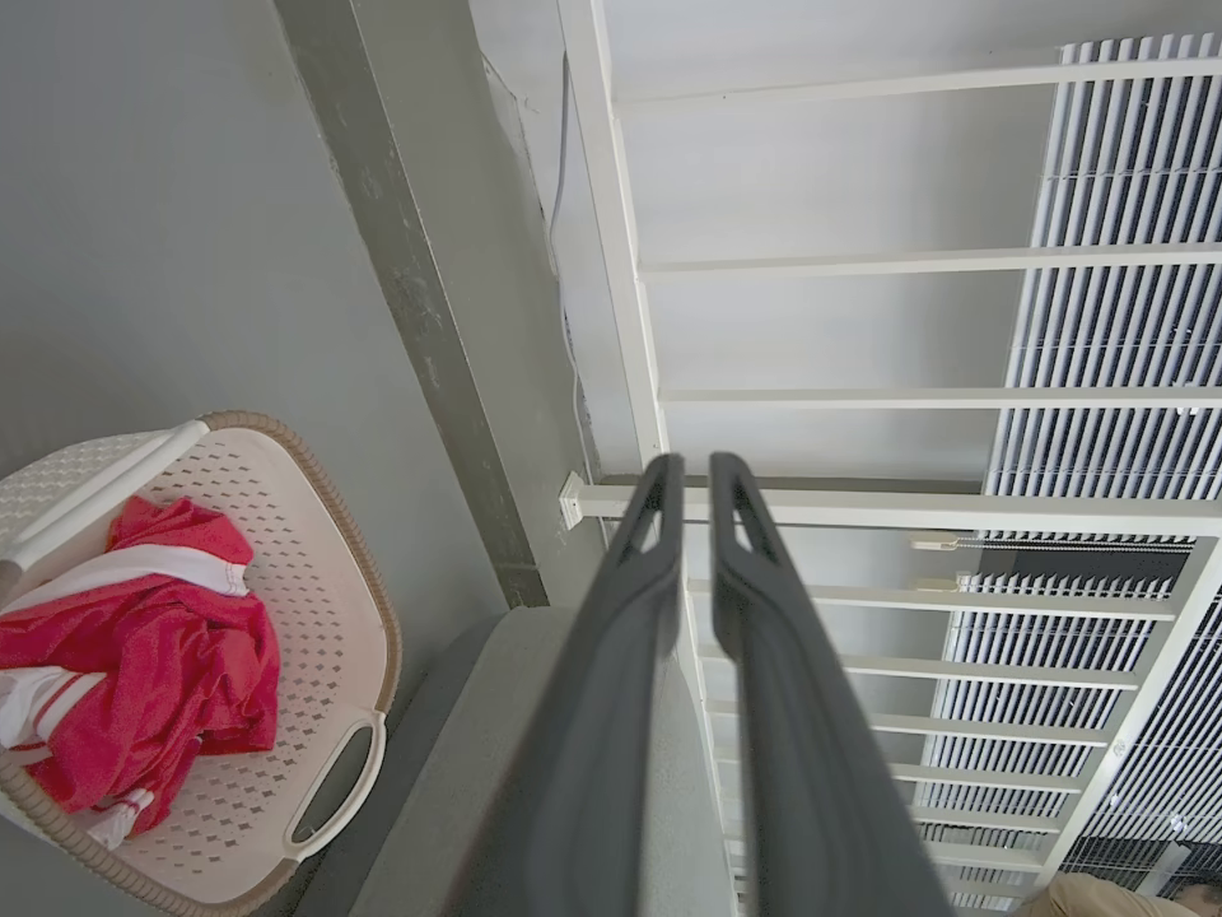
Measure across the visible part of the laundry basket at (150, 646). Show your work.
Physical span ≈ 29.8 cm
Edge pixels: (9, 476), (319, 848)
Span in the image = sqrt((319 - 9)^2 + (848 - 476)^2) = 484 px
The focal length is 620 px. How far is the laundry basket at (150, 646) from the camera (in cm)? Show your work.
Distance from the camera = focal length * physical span / span in the image = 620 * 29.8 / 484 = 38.2 cm
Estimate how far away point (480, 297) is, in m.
0.76
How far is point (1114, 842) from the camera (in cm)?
148.7
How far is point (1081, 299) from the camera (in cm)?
78.0
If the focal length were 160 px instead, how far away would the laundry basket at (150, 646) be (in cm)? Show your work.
Distance from the camera = focal length * physical span / span in the image = 160 * 29.8 / 484 = 9.9 cm
